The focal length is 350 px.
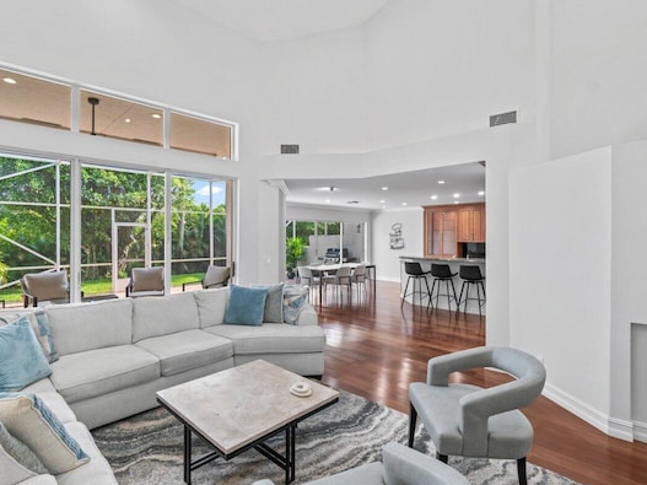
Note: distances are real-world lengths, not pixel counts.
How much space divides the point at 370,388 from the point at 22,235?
4.31 m

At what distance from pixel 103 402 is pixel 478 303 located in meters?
6.22

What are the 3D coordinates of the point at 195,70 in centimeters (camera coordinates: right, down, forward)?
(-201, -270, 541)

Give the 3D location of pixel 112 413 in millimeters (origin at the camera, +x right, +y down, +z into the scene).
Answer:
(-1633, 1316, 2660)

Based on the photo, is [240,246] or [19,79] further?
[240,246]

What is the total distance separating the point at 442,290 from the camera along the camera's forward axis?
7353mm

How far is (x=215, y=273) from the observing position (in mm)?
5707

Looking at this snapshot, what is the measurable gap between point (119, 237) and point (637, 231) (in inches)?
220

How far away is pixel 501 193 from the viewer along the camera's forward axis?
421cm

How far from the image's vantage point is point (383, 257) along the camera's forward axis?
40.7 ft

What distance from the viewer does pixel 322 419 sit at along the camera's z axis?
285 centimetres

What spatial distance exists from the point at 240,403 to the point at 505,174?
379cm

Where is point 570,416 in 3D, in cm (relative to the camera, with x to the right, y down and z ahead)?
(205, 145, 303)

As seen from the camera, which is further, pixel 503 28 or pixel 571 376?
pixel 503 28

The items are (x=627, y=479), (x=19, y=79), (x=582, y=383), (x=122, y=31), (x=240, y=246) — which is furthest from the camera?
(x=240, y=246)

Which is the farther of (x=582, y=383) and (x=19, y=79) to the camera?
(x=19, y=79)

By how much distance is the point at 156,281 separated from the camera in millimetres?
5052

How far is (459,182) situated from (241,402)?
5405 millimetres

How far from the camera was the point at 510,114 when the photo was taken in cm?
450

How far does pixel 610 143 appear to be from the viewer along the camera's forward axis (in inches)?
134

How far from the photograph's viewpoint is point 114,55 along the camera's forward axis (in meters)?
4.53

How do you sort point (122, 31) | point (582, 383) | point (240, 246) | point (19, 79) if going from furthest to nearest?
point (240, 246), point (122, 31), point (19, 79), point (582, 383)

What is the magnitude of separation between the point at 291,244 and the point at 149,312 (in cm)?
865
